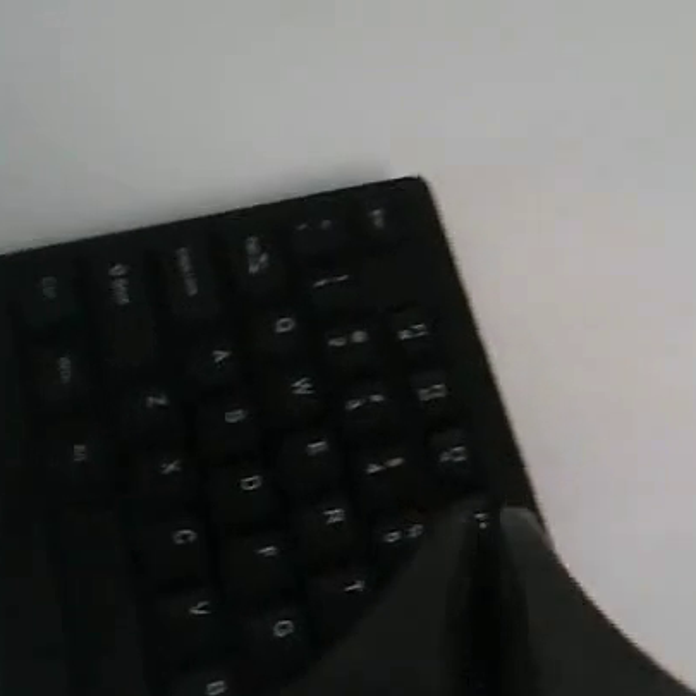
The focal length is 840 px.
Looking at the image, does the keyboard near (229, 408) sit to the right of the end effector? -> no
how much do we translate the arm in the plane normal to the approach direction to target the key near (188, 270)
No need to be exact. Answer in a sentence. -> You point straight at the key near (188, 270) after moving 8 centimeters left and 2 centimeters up.
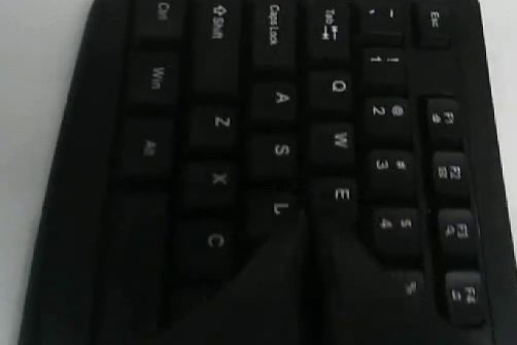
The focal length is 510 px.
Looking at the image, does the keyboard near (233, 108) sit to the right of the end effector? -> no
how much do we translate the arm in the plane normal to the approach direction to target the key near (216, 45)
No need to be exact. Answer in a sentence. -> You point straight at the key near (216, 45) after moving 3 centimeters left and 4 centimeters up.
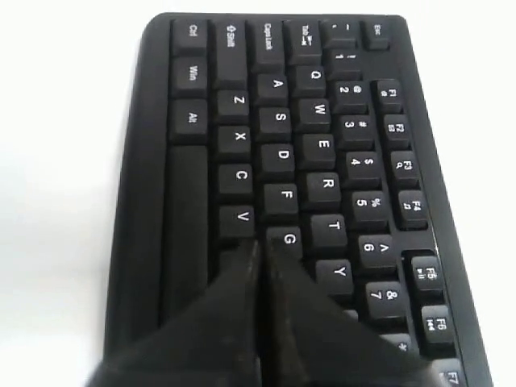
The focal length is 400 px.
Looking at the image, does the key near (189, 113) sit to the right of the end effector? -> no
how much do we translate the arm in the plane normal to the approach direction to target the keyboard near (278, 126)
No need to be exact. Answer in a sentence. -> You point straight at the keyboard near (278, 126) after moving 1 centimeter right and 3 centimeters up.
